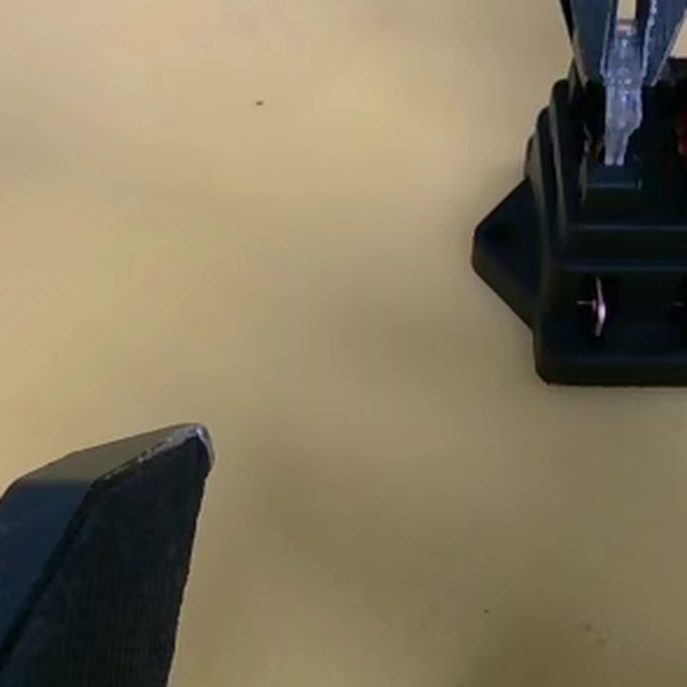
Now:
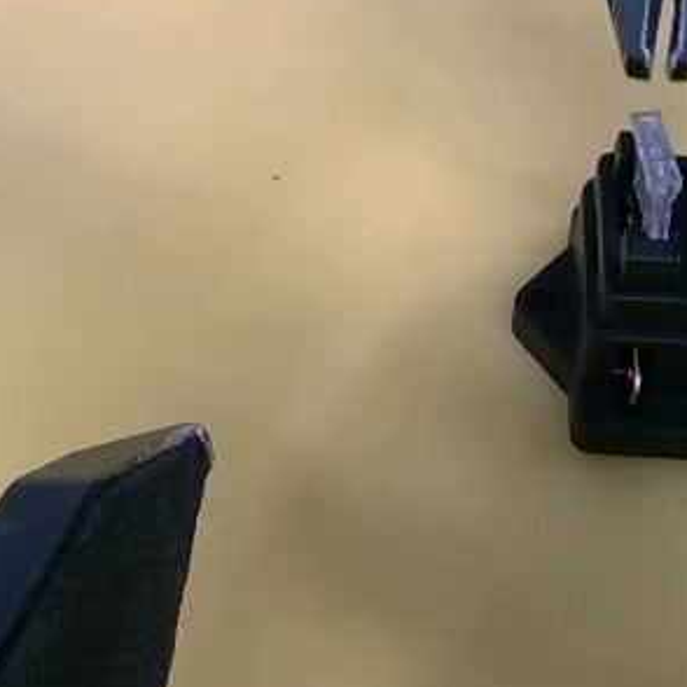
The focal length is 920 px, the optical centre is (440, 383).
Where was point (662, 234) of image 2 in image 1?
[617, 160]
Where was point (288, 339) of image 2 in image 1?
[246, 272]
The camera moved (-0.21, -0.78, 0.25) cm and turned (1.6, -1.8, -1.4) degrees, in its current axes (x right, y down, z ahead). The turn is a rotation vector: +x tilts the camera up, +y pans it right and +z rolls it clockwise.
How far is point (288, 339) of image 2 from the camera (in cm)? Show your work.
Match in image 1: (246, 272)
Lens distortion: small
Without the rotation = (246, 272) rotated by (-1.6, 1.8, 1.4) degrees = (279, 294)
Parallax in y = 294 - 339 = -45 px
Pixels from centre = 294 - 383 = -89 px
Depth = (focal length · move down - pixels from centre · move ahead) / parallax = (920 · (-0.78) - (-89) · 0.25) / (-45) = (-717.6 - (-22.25)) / (-45) = -695.35 / (-45) = 15.5 cm
